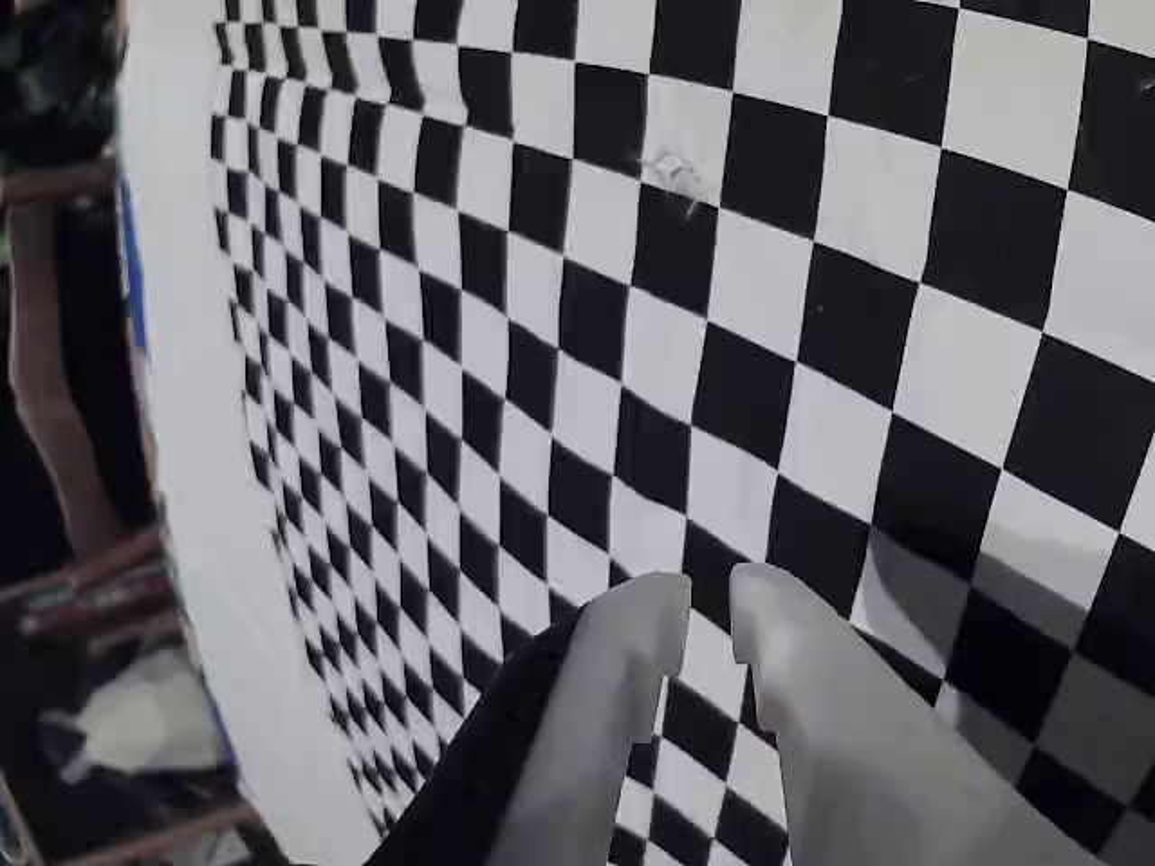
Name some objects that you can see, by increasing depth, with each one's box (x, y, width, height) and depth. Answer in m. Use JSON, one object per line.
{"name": "black and white checkered sheet", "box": [211, 0, 944, 866], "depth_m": 0.207}
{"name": "wooden chair", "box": [0, 155, 262, 711], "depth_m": 0.740}

